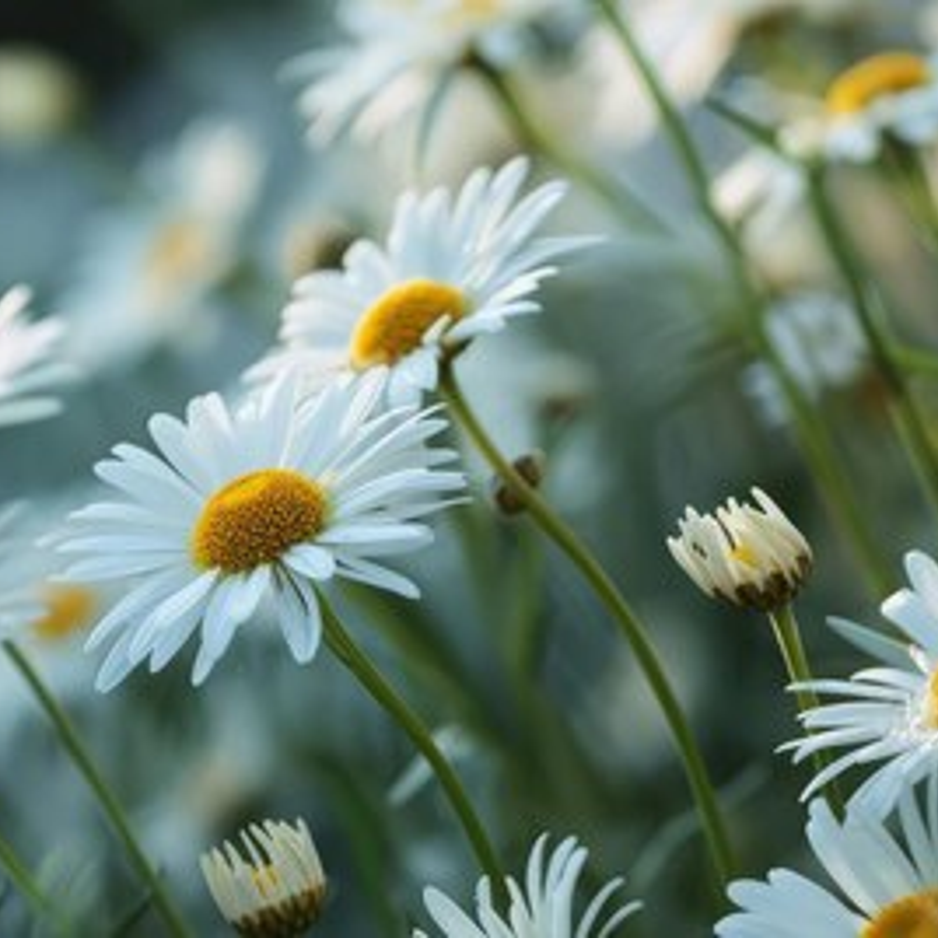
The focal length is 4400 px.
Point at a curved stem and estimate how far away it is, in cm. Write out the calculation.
Position in the image: (621, 617)
Edges: (446, 365), (733, 862)
Size in the image = √((733 - 446)² + (862 - 365)²) = 574 px
Real size ≈ 6.0 cm
Distance = focal length × real size / size in the image = 4400 × 6.0 / 574 = 46.0 cm
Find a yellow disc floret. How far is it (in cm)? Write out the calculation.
Position in the image: (257, 519)
Edges: (194, 551), (320, 491)
Size in the image = √((320 - 194)² + (551 - 491)²) = 140 px
Real size ≈ 1.5 cm
Distance = focal length × real size / size in the image = 4400 × 1.5 / 140 = 47.1 cm
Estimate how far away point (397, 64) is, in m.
0.59
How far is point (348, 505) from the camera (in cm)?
46.3
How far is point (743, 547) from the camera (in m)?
0.45
